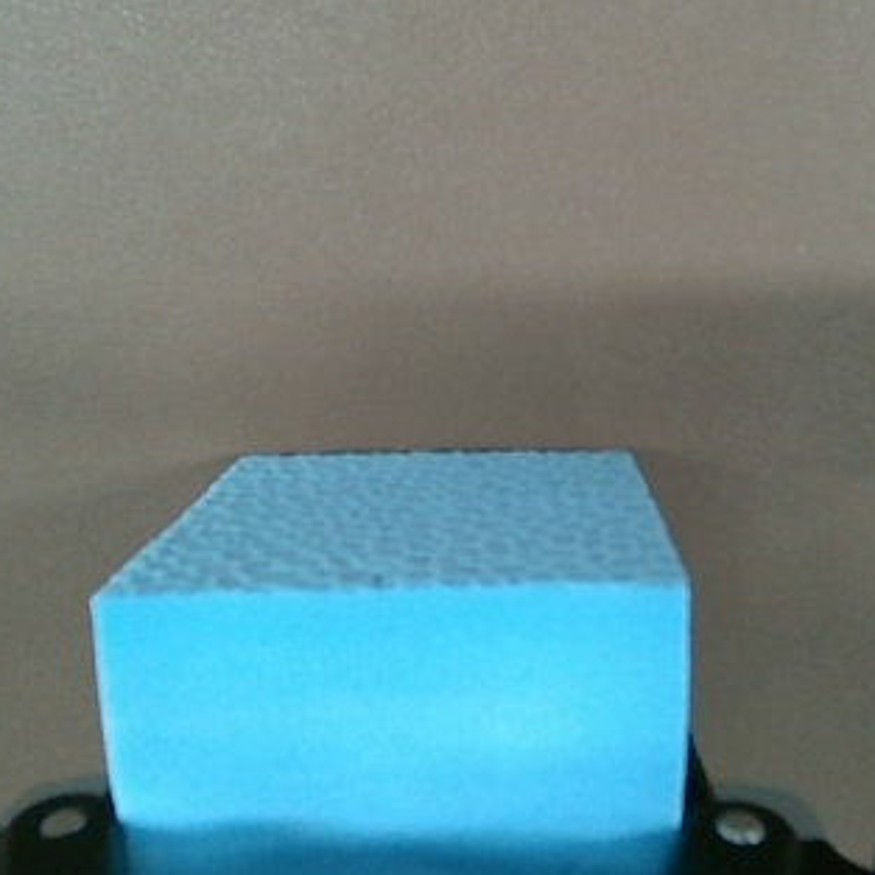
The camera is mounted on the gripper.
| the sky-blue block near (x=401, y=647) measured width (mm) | 59 |
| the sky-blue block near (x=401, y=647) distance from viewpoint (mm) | 108 |
